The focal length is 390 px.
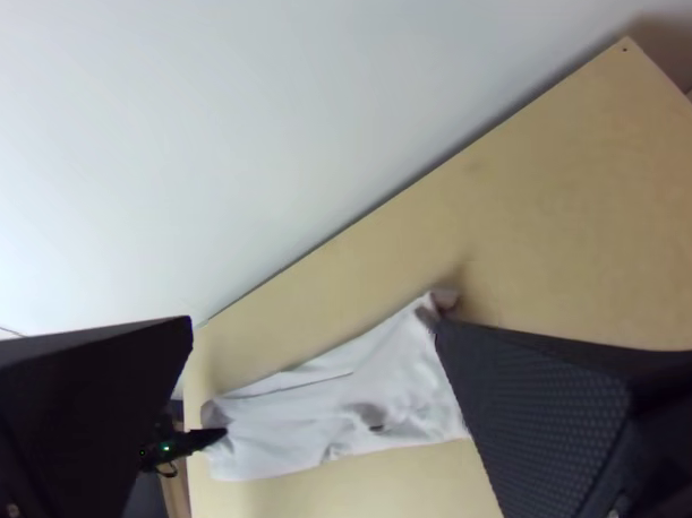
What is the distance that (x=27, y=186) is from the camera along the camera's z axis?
0.453m

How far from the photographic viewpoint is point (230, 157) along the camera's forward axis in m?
0.523

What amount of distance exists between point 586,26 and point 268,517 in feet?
3.223

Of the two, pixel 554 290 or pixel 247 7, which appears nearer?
pixel 247 7

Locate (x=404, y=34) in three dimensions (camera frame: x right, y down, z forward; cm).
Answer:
(7.6, -26.7, 40.7)

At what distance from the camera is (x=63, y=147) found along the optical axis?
0.422 m

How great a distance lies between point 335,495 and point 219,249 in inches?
19.19

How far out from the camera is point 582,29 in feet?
1.367

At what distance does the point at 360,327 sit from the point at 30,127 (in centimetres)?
57.2

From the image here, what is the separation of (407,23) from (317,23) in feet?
0.351

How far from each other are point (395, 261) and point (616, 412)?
54.2 centimetres

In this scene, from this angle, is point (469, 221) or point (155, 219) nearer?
point (469, 221)

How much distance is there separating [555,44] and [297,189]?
18.21 inches

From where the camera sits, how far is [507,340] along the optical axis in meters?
0.076

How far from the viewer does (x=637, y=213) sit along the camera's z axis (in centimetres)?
34.9

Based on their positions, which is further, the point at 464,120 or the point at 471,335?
the point at 464,120

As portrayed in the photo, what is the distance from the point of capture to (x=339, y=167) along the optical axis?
0.585 m

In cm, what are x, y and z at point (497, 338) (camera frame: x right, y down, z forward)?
(3.3, 1.8, 7.9)

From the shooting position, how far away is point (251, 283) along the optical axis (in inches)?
32.91

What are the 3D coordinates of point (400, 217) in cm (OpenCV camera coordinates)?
(8.5, -6.4, 60.0)

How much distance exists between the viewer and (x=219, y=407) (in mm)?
788

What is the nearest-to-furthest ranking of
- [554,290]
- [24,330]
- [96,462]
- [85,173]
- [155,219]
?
[96,462] → [554,290] → [85,173] → [155,219] → [24,330]

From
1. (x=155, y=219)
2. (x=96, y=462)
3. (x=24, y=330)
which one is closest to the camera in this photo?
(x=96, y=462)
